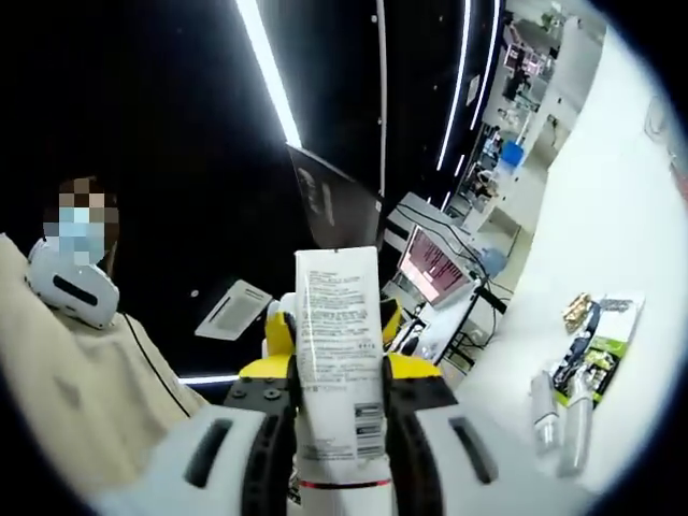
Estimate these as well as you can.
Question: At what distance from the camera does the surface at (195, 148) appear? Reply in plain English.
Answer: The distance from the camera to the surface at (195, 148) is 52.4 inches.

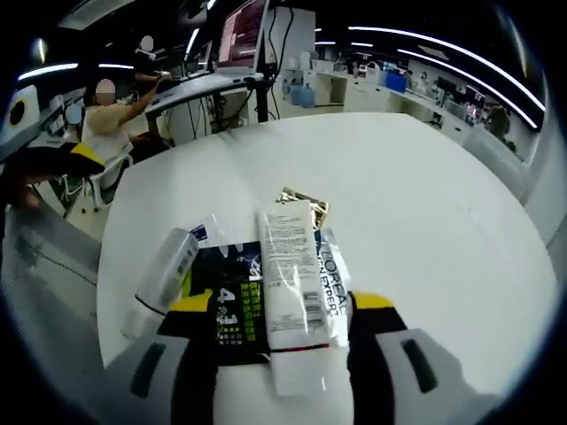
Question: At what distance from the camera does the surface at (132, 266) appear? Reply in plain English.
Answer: The distance from the camera to the surface at (132, 266) is 6.3 inches.

